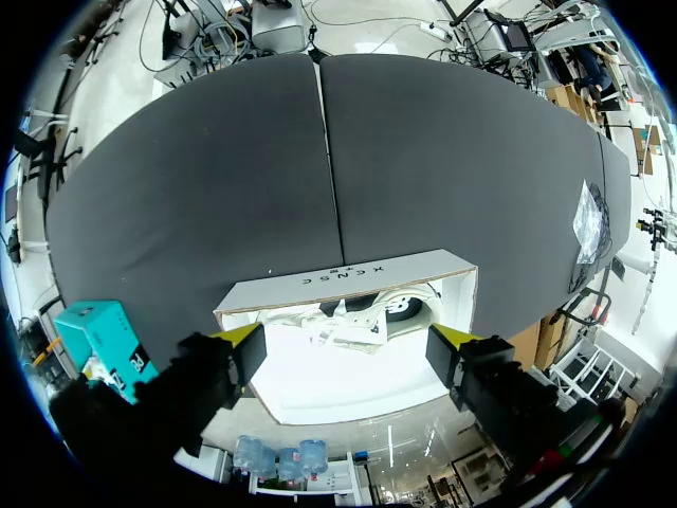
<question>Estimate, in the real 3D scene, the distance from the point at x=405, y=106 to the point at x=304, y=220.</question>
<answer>25.9 cm</answer>
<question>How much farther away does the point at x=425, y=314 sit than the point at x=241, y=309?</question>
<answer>4.7 cm</answer>
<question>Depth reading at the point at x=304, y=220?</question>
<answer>34.2 cm</answer>
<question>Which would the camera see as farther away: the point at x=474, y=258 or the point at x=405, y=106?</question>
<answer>the point at x=474, y=258</answer>
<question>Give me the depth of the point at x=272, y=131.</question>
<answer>30.1 cm</answer>
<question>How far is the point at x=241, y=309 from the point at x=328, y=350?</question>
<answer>14.0 cm</answer>
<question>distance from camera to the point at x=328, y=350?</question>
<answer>30.9 cm</answer>
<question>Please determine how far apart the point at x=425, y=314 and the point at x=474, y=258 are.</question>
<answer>18.0 cm</answer>
